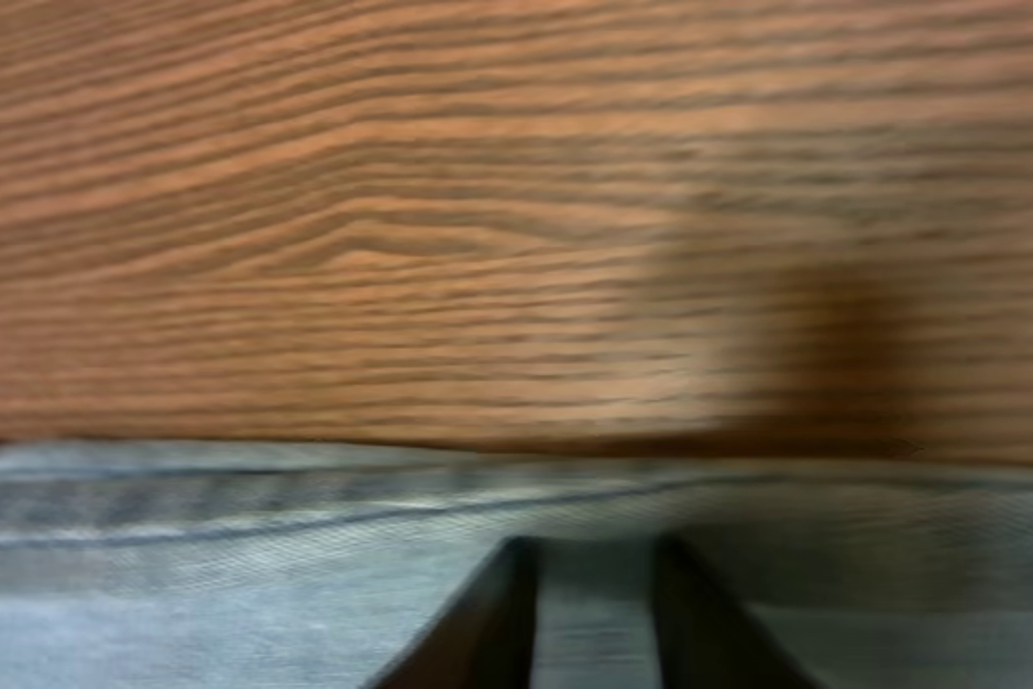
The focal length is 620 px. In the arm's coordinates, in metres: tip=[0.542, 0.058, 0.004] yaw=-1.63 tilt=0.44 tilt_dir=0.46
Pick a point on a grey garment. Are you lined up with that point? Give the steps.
Grey garment: at (205, 563)
Spot straight below the gripper: (600, 555)
Error right in the picture ≈ -0.079 m
Error up in the picture ≈ -0.010 m
Picture right, in the arm's axes = (cos(yaw), sin(yaw)) = (cos(-1.63), sin(-1.63)) = (-0.059, -0.998)
Picture up, in the arm's axes = (-sin(yaw), cos(yaw)) = (0.998, -0.059)
Move = error right · picture right + error up · picture up = -0.079 · (-0.059, -0.998) + (-0.010) · (0.998, -0.059) = (-0.005, 0.079) m
Goal = tip + move = (0.542, 0.058) + (-0.005, 0.079) = (0.537, 0.137) m
Length of the move = √((-0.005)² + 0.079²) = 0.079 m
Lined up (within 0.02 m)? 0.079 ≥ 0.02, so no
